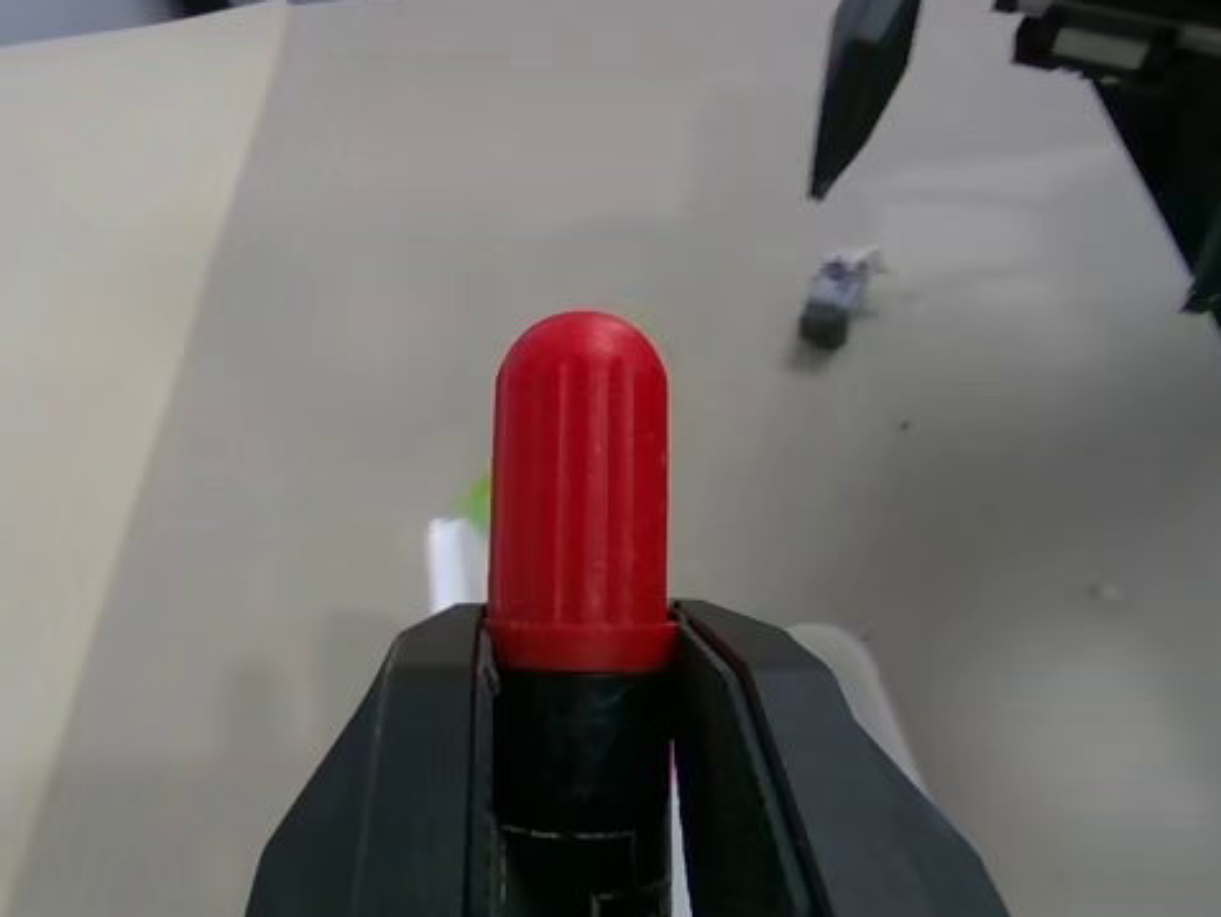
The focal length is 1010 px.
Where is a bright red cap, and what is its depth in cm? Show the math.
Location: (581, 494)
Opposite edges: (581, 312), (581, 670)
Apparent span = 670 - 312 = 358 px
Physical span ≈ 3.4 cm
Depth = focal length · physical span / apparent span = 1010 · 3.4 / 358 = 9.6 cm
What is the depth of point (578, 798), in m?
0.09
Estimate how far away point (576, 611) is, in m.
0.09
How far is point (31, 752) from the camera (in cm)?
35.7
